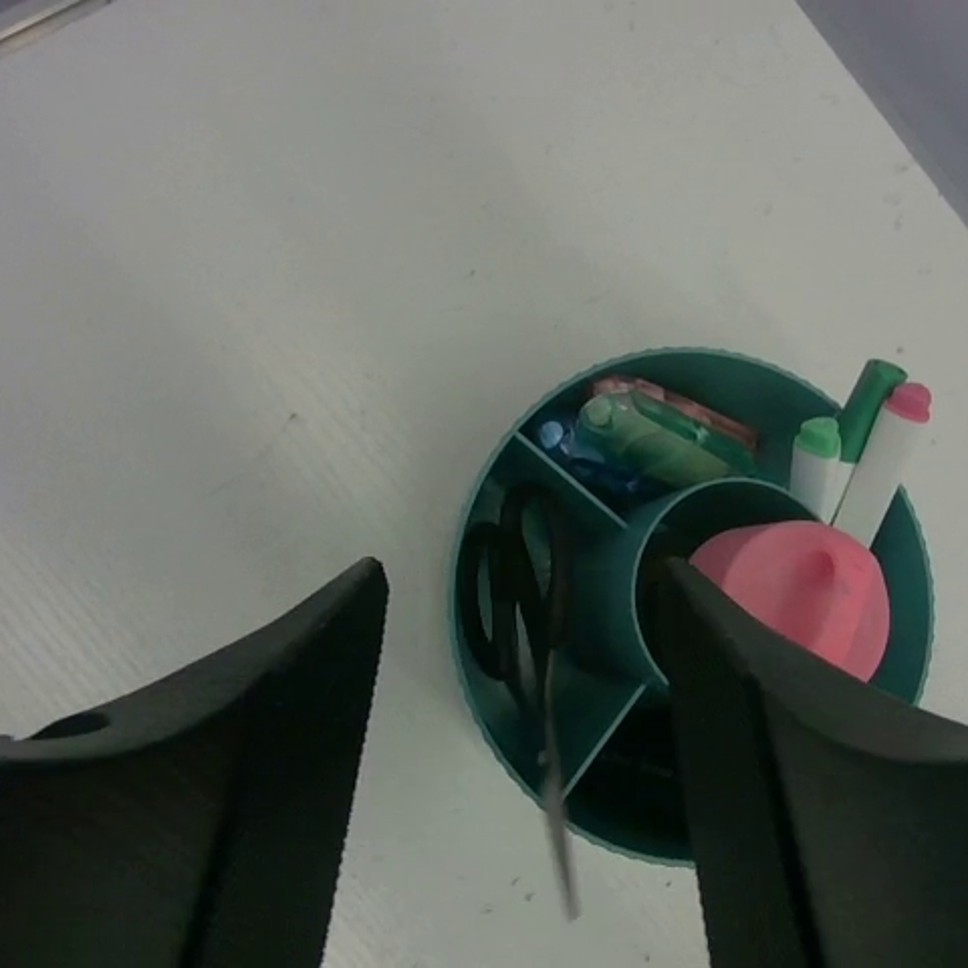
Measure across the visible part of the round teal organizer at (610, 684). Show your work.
Actual span ≈ 12.1 cm
Opposite edges: (559, 738), (693, 349)
Span in the image = √((693 - 559)² + (738 - 349)²) = 411 px
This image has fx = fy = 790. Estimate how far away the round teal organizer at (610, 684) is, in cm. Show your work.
Distance from the camera = focal length × actual span / span in the image = 790 × 12.1 / 411 = 23.3 cm
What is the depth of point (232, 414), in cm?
29.9
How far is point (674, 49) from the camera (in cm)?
36.4
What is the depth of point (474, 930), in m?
0.29
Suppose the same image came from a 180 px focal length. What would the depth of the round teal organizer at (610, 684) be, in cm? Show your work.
Distance from the camera = focal length × actual span / span in the image = 180 × 12.1 / 411 = 5.3 cm
